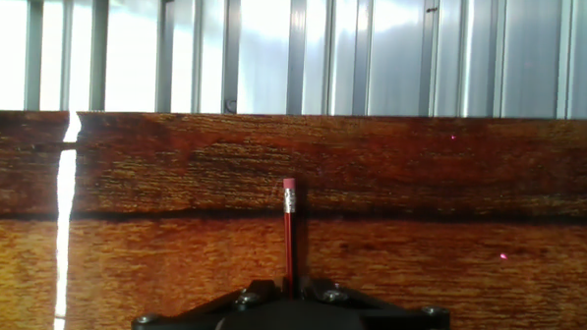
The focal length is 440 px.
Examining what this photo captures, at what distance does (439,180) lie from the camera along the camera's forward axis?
26.3cm

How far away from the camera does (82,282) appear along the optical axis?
27.0cm

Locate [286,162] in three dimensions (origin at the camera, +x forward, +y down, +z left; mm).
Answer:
(265, -1, 4)

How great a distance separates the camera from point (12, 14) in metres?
0.27

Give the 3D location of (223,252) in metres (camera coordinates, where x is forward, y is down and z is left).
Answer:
(0.268, 0.053, 0.042)

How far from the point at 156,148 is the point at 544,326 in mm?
254

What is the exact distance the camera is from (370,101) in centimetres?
26.7

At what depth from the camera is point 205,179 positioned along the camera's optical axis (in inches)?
10.51

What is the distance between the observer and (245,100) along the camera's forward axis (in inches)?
10.57

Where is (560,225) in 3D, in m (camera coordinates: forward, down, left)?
(0.262, 0.036, -0.158)

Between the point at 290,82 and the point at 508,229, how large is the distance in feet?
0.51

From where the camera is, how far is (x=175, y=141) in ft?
0.88

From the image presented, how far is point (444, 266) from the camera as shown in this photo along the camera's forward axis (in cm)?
26.4

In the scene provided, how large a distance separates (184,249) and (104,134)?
0.08 meters

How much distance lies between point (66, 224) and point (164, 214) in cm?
5.9

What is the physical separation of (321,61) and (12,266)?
0.22 m

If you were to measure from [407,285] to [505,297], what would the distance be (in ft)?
0.19

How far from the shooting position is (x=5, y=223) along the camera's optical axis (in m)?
0.27
